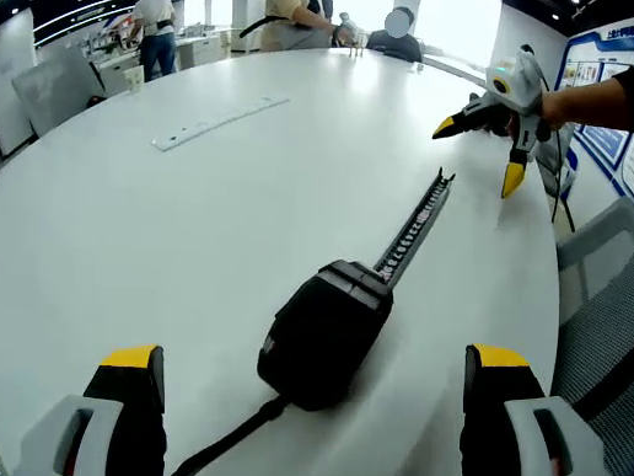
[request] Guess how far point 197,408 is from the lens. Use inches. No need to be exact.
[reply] 5 in
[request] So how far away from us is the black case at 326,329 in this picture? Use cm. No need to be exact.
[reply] 11 cm
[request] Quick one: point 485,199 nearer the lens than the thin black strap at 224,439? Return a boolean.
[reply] False
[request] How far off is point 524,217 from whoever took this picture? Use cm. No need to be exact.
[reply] 32 cm
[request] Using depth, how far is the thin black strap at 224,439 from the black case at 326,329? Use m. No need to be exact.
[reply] 0.11 m
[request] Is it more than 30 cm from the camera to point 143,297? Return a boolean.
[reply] False
